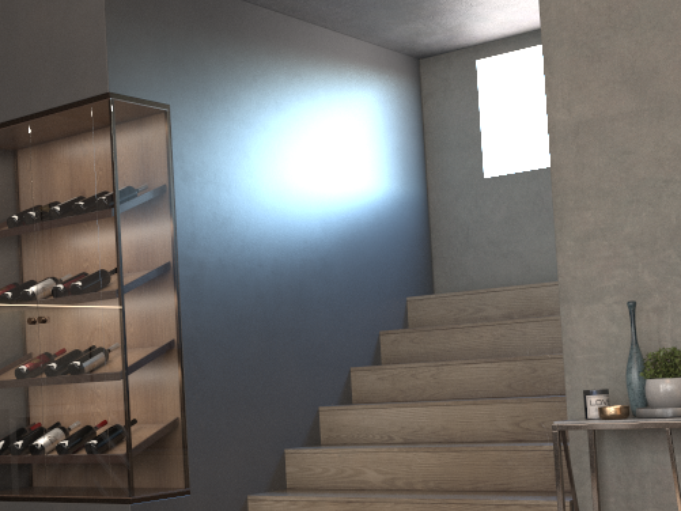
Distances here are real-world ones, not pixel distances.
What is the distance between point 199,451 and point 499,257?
2.22 metres

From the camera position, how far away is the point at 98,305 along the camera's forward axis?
15.6 ft

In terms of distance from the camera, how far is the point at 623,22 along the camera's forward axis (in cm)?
433

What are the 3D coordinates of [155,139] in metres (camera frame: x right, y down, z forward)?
(-0.76, -0.48, 4.95)

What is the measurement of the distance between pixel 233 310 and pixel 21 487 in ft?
3.88

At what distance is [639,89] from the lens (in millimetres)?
4281

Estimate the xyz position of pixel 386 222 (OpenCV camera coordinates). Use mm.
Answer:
(239, -171, 6321)

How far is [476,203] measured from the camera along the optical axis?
654 centimetres

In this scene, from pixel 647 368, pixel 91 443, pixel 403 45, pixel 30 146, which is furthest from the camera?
pixel 403 45

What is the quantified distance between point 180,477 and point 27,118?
5.39 feet

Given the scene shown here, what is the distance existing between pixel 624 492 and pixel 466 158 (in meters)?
2.74

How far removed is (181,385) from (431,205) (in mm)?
2274

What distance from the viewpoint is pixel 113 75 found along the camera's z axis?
4797 millimetres

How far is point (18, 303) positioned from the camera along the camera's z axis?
505cm

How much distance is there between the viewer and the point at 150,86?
4964mm

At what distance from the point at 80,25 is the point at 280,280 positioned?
146 cm

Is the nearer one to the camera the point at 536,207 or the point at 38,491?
the point at 38,491

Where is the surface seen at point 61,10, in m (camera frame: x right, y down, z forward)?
(-1.15, -1.01, 4.95)

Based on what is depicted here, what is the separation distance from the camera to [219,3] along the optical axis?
5.40m

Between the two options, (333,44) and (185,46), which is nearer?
(185,46)

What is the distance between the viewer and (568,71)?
14.6ft

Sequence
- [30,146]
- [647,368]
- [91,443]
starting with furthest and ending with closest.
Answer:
[30,146], [91,443], [647,368]

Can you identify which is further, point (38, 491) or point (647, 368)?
point (38, 491)
